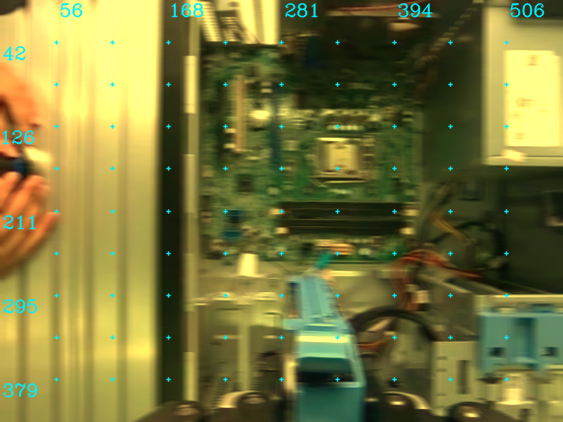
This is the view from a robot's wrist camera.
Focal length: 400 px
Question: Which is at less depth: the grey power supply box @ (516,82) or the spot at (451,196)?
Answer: The grey power supply box @ (516,82).

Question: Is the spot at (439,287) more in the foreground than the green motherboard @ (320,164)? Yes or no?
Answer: Yes.

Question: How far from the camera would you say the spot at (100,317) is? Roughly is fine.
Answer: 471 mm.

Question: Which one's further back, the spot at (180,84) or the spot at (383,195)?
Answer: The spot at (383,195).

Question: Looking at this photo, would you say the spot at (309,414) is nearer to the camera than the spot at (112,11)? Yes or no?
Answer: Yes.

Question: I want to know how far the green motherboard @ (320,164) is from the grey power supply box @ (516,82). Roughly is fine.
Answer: 204 mm.

